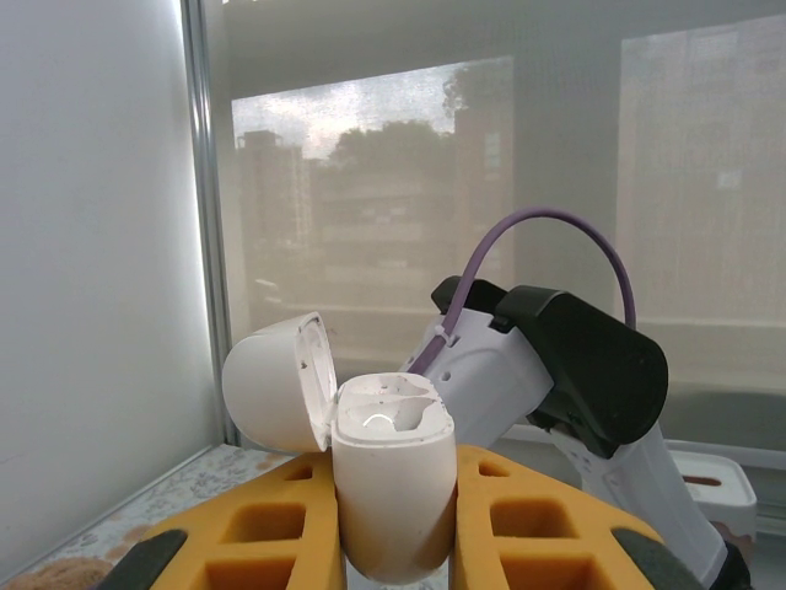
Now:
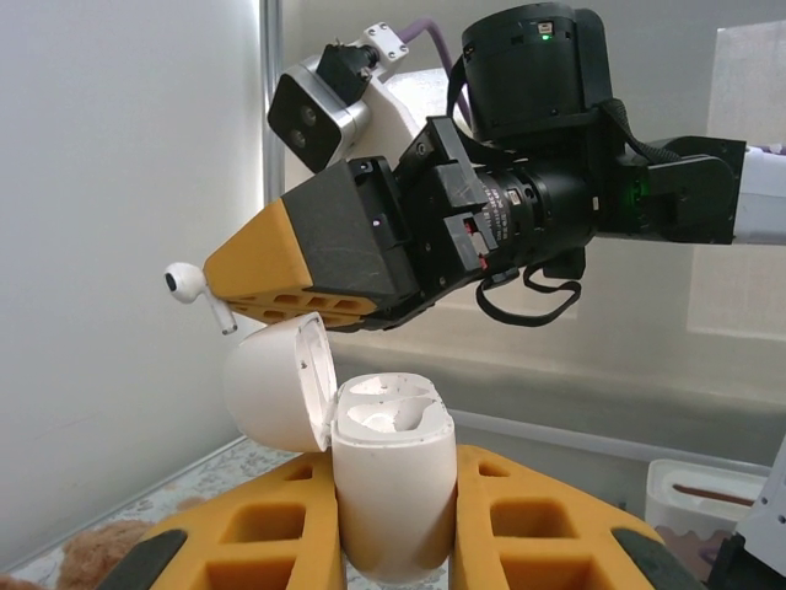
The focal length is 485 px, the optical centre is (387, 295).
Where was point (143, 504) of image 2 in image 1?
[86, 539]
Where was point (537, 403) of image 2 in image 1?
hidden
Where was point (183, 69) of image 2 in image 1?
[104, 85]
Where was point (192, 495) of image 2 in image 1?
[140, 524]
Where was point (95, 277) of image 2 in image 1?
[19, 306]
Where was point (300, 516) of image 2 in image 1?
on the gripper
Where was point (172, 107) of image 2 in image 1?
[95, 125]
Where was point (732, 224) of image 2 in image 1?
moved
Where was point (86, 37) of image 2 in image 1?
out of view
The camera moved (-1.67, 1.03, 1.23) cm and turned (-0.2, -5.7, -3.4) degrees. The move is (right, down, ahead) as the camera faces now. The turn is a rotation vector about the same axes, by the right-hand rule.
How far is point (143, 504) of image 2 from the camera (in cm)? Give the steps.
In image 1: (86, 539)
Lens distortion: small
With the camera's turn undone = (86, 539) rotated by (0.2, 5.7, 3.4) degrees = (137, 508)
Shift in x = 137 - 143 = -6 px, too small to triangulate
Estimated depth ≈ 70.2 cm
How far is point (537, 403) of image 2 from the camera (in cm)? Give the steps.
In image 1: hidden, so can't triangulate
Estimated depth ≈ 83.5 cm
